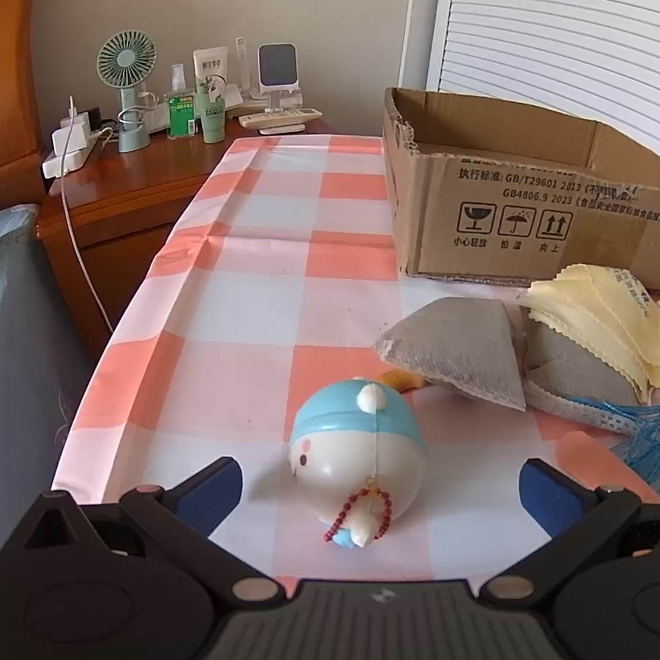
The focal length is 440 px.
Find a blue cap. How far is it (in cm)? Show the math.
Position in the image: (334, 408)
Opposite edges: (300, 409), (413, 414)
Size in pixels = sqrt((413 - 300)**2 + (414 - 409)**2) = 113 px
Actual size ~ 3.6 cm
Distance from the camera = focal length * actual size / size in pixels = 440 * 3.6 / 113 = 14.0 cm
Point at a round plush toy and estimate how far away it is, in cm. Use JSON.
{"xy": [357, 444], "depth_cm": 12.1}
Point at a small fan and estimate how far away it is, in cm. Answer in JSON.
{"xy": [127, 58], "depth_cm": 46.5}
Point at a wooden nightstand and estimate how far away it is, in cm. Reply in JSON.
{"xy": [124, 200], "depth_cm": 44.1}
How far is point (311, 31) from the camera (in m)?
0.718
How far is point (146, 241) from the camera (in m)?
0.490
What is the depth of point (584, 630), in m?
0.045
